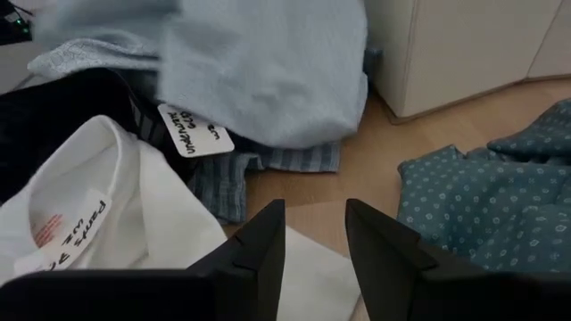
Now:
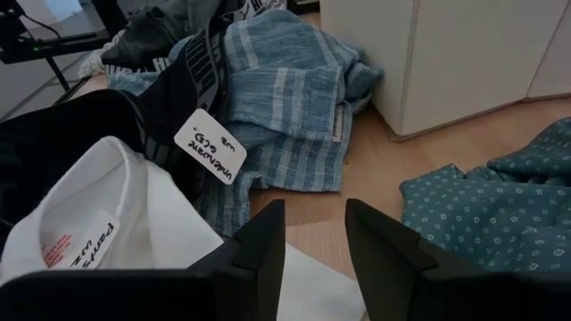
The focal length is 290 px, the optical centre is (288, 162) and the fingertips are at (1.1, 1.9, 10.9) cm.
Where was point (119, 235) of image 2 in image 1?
[111, 212]
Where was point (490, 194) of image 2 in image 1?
[490, 174]
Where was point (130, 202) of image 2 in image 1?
[123, 182]
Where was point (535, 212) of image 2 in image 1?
[536, 191]
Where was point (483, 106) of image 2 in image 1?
[482, 88]
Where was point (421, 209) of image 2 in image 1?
[420, 189]
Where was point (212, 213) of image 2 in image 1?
[208, 194]
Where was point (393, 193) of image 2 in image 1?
[391, 173]
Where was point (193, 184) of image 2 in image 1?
[187, 164]
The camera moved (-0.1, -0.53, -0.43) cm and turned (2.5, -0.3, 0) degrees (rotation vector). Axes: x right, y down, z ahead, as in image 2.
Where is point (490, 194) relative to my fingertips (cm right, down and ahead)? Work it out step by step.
Match in image 1: (490, 174)
Lens distortion: small
Corrected for the turn = (490, 174) rotated by (-2.5, 0.3, 0) degrees = (493, 187)
Shift in y = 187 − 194 = -7 px, too small to triangulate
Depth ≈ 17.3 cm
Right of the camera ≈ 12.2 cm
Down from the camera ≈ 2.0 cm
From the fingertips = (right, down, depth) − fingertips = (12.2, 2.0, 17.3) − (1.1, 1.9, 10.9) = (11.1, 0.1, 6.4) cm
Would closing now pinch that exact spot? no
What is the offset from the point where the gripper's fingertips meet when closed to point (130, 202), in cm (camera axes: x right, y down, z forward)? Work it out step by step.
Match in image 1: (123, 182)
Lens distortion: small
Corrected for the turn = (123, 182) rotated by (-2.5, 0.3, 0) degrees = (124, 195)
Shift in y = 195 − 202 = -7 px, too small to triangulate
Depth ≈ 16.4 cm
Right of the camera = (x − centre x) × depth ÷ focal length = (130 − 288) × 16.4 ÷ 290 = -8.9 cm
Down from the camera = (y − centre y) × depth ÷ focal length = (202 − 162) × 16.4 ÷ 290 = 2.3 cm
From the fingertips = (right, down, depth) − fingertips = (-8.9, 2.3, 16.4) − (1.1, 1.9, 10.9) = (-10.0, 0.4, 5.5) cm
Would closing now pinch that exact spot? no
